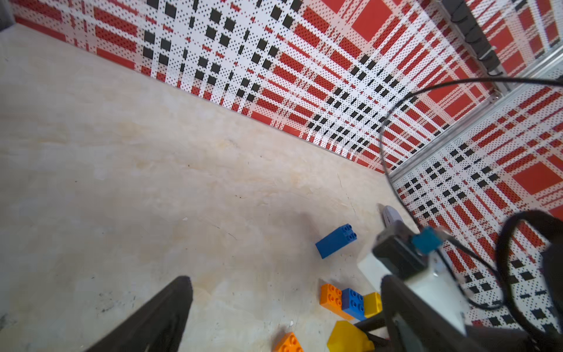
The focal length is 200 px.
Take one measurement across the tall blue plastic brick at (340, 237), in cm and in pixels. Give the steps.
Physical span ≈ 8.1 cm
Edges: (318, 250), (352, 230)
Apparent span = √((352 - 318)² + (250 - 230)²) = 39 px
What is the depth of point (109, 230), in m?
0.250
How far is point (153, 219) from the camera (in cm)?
28.3
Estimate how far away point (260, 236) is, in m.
0.360
